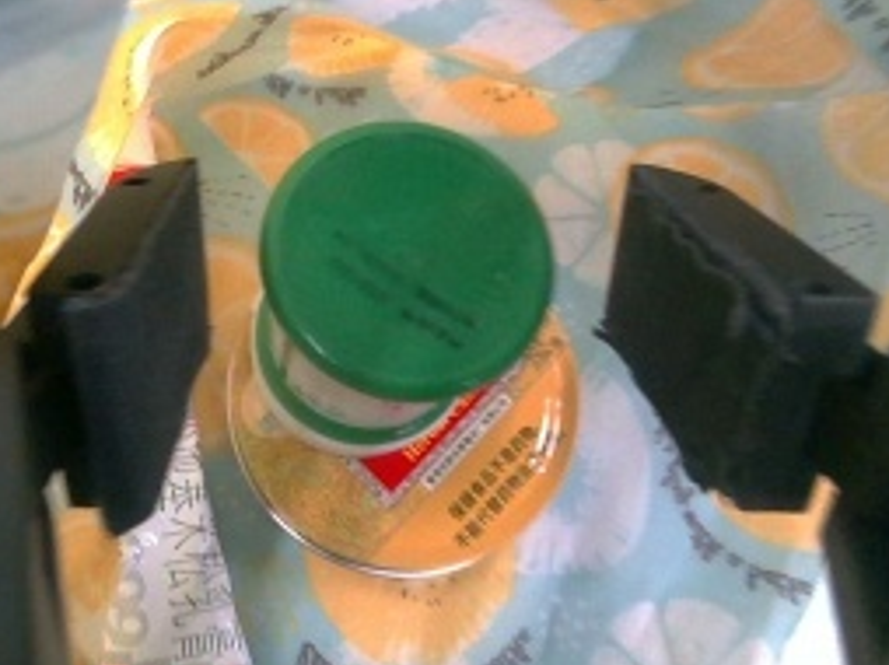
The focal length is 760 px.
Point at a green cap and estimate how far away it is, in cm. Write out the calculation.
Pixel: (404, 229)
Edge pixels: (303, 158), (509, 363)
Size in pixels = √((509 - 303)² + (363 - 158)²) = 291 px
Physical size ≈ 3.9 cm
Depth = focal length × physical size / size in pixels = 760 × 3.9 / 291 = 10.2 cm
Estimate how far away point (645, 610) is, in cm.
16.4
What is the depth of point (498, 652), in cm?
15.7
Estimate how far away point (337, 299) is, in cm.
10.0
